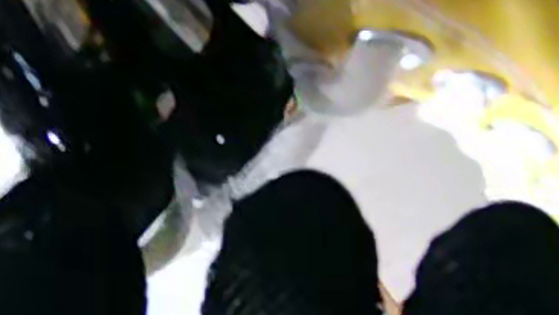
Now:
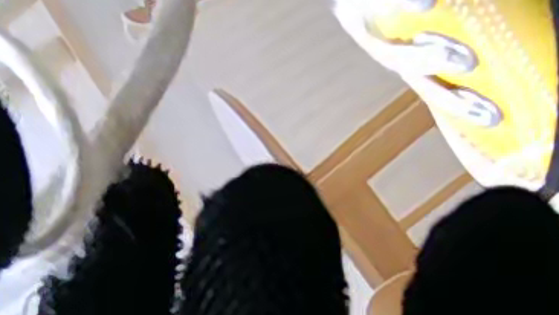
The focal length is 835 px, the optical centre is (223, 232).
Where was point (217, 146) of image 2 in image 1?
hidden
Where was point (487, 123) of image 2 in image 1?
out of view
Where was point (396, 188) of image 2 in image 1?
out of view
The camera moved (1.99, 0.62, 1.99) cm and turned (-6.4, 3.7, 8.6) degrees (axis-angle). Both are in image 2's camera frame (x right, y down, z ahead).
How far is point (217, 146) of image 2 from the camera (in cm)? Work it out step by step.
Match in image 1: hidden, so can't triangulate
Estimated depth ≈ 46.7 cm
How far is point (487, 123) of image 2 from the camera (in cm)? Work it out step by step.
Match in image 1: out of view, so can't triangulate
Estimated depth ≈ 14.6 cm
